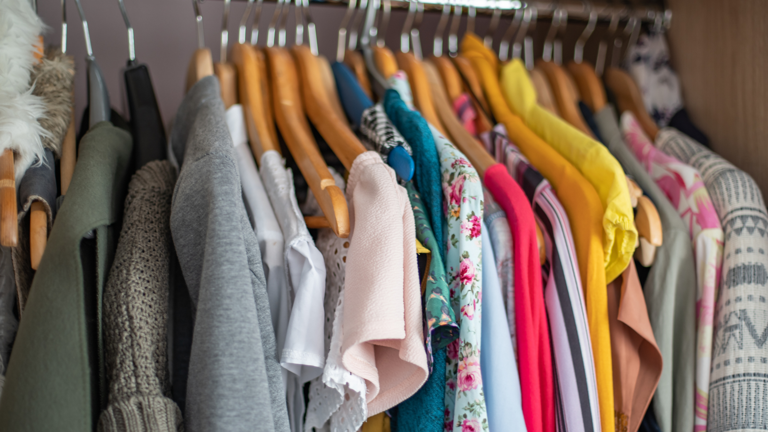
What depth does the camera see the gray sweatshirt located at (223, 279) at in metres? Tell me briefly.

Depth: 0.595 m.

